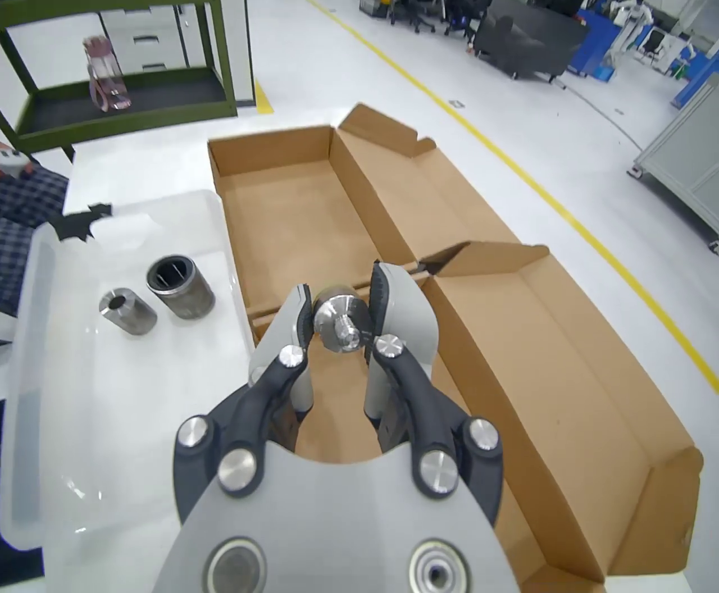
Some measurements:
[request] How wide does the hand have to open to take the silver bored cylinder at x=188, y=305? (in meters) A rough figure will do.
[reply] 0.05 metres
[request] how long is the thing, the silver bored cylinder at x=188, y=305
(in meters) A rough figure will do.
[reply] It comes to about 0.08 metres.
